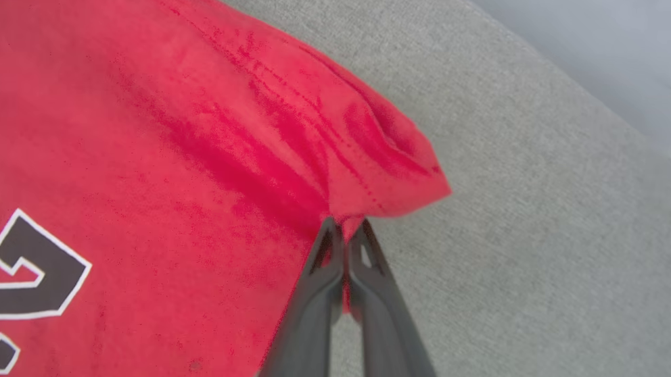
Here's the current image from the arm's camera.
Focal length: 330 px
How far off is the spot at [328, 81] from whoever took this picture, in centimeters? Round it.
16cm

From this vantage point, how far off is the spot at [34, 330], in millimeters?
155mm

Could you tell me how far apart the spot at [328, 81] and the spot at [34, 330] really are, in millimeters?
190mm

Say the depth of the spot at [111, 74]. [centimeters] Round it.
16cm

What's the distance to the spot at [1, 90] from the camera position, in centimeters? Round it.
16cm

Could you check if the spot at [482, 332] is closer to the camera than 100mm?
no

